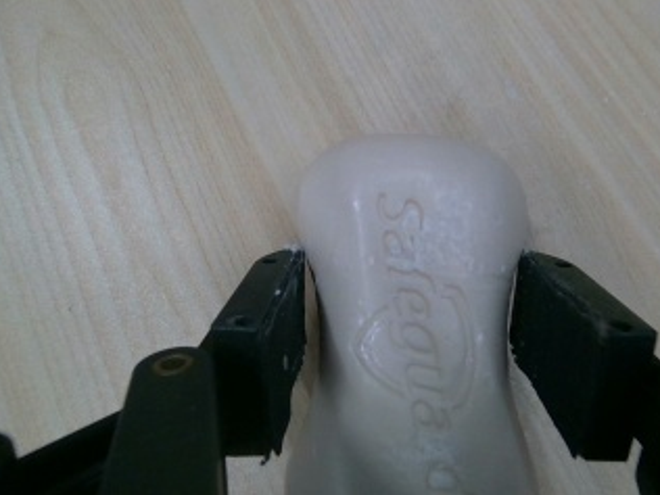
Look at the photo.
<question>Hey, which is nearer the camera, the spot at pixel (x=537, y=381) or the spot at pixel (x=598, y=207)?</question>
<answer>spot at pixel (x=537, y=381)</answer>
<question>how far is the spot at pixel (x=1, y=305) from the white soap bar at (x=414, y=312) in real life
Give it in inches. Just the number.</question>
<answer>4.1</answer>
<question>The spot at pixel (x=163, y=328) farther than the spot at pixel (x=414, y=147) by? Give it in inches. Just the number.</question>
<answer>1.3</answer>
